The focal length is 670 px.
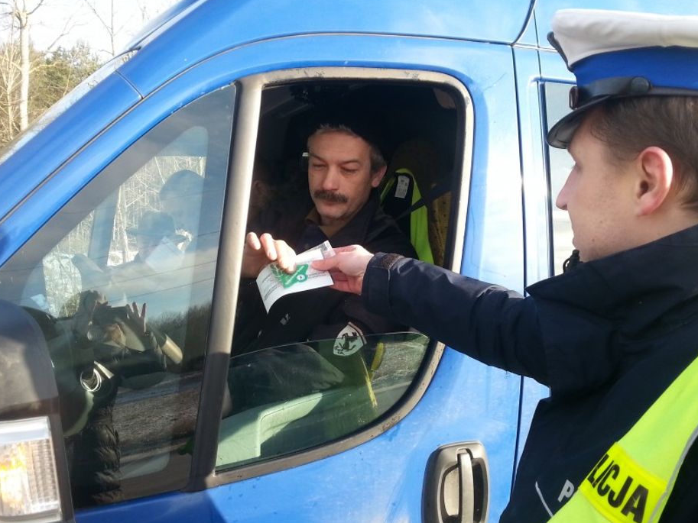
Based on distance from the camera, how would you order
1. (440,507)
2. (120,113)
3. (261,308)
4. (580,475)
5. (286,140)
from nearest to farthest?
(580,475)
(120,113)
(440,507)
(261,308)
(286,140)

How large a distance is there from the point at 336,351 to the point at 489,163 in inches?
23.9

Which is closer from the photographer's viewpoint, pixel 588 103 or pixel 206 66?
pixel 588 103

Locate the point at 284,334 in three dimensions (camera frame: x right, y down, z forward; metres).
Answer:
(-0.19, 0.22, 2.03)

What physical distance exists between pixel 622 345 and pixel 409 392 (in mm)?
687

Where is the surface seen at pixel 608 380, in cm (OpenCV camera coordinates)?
(40, 18, 103)

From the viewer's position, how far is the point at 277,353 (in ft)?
5.37

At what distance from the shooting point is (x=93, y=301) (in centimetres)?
135

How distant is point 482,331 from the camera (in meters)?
1.38

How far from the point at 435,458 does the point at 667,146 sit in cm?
88

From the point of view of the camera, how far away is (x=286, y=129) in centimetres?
284

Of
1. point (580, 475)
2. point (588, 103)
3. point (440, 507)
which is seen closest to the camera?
point (580, 475)

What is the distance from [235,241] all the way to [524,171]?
29.9 inches

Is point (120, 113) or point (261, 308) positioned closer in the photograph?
point (120, 113)

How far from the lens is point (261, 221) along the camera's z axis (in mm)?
2591

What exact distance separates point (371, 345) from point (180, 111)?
29.5 inches

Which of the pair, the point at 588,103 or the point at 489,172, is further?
the point at 489,172

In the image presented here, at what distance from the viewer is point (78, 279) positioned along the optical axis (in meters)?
1.33

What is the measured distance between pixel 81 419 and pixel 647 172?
3.63 ft

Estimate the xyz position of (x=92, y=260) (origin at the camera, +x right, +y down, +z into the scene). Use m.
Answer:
(-0.52, 0.00, 1.36)

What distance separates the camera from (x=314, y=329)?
2.02 metres

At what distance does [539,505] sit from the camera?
0.98 m

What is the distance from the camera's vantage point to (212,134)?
1.42 metres
